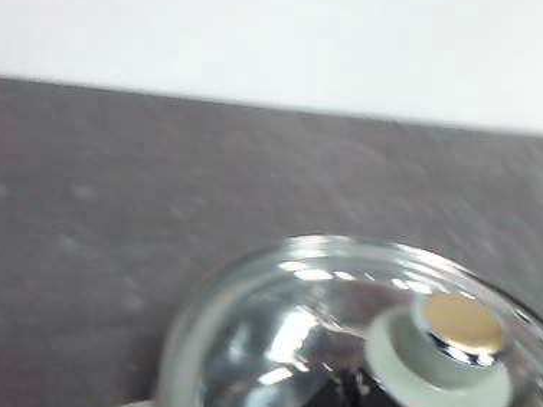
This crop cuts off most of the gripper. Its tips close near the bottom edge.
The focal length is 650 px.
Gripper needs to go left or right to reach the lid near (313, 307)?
Going by the photo, left.

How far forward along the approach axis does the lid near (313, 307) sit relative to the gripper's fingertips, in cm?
It's 22.7 cm.

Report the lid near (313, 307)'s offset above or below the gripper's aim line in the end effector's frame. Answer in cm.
Go 8.6 cm down.

